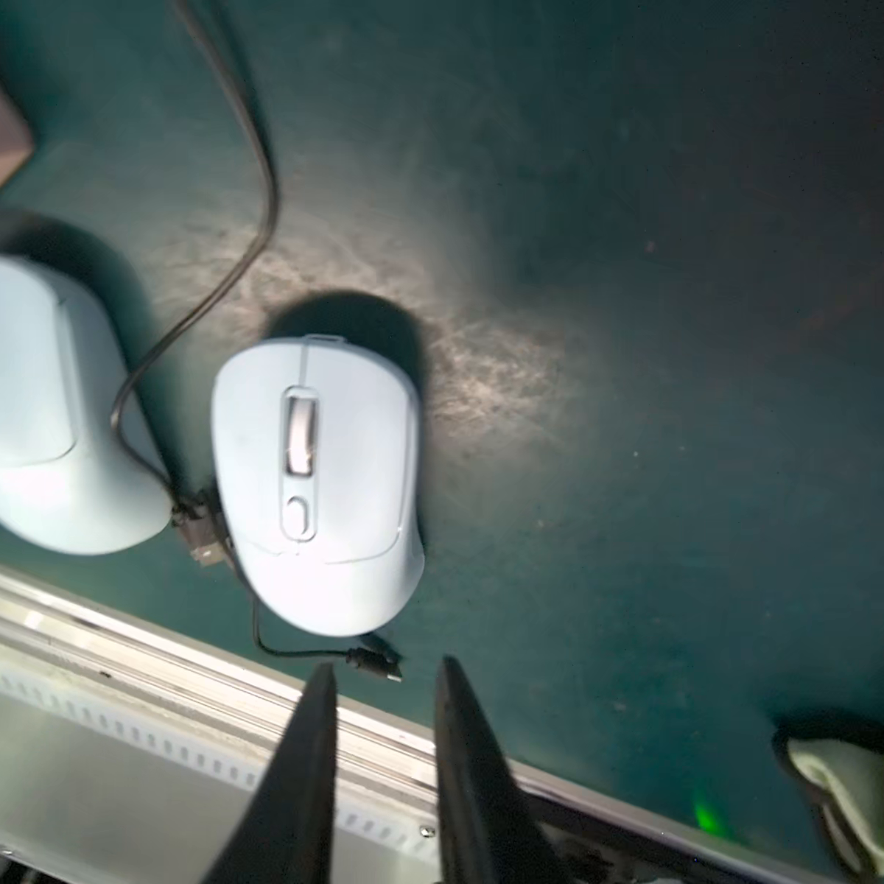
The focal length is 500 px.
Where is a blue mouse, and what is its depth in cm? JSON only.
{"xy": [320, 489], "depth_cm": 12.8}
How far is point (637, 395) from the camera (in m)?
0.131
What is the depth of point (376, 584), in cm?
14.5
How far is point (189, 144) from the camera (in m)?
0.123
